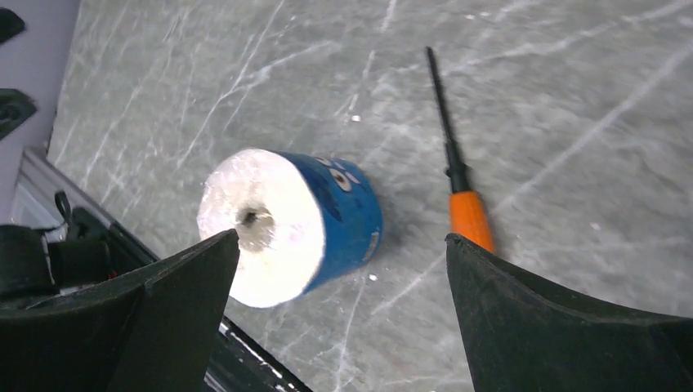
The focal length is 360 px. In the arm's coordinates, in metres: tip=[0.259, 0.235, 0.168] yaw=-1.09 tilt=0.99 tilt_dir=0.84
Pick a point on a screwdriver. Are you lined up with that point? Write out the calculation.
Screwdriver: at (467, 216)
Going straight down, the gripper lands at: (437, 221)
Error right in the picture ≈ 0.028 m
Error up in the picture ≈ 0.006 m
Picture right, in the arm's axes = (cos(yaw), sin(yaw)) = (cos(-1.09), sin(-1.09)) = (0.462, -0.887)
Picture up, in the arm's axes = (-sin(yaw), cos(yaw)) = (0.887, 0.462)
Move = error right × picture right + error up × picture up = 0.028 × (0.462, -0.887) + 0.006 × (0.887, 0.462) = (0.018, -0.022) m
New position = tip + move = (0.259, 0.235) + (0.018, -0.022) = (0.277, 0.213) m
Distance to move = √(0.018² + (-0.022)²) = 0.028 m
Lined up (within 0.02 m)? 0.028 ≥ 0.02, so no
